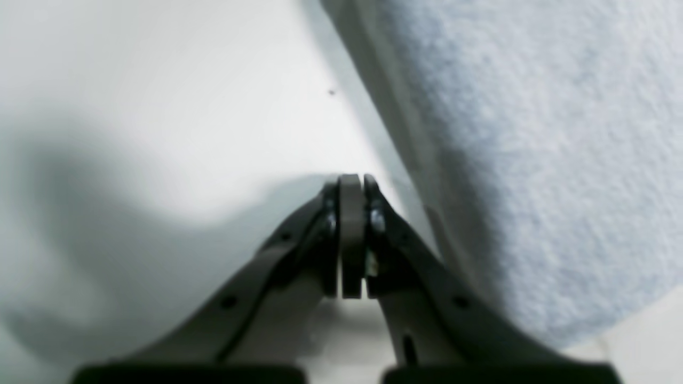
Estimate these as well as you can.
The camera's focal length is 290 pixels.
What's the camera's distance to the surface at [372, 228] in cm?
8.9
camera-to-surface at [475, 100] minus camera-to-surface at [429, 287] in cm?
3.8
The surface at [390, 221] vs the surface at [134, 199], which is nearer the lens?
surface at [390, 221]
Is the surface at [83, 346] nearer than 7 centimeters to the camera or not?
No.
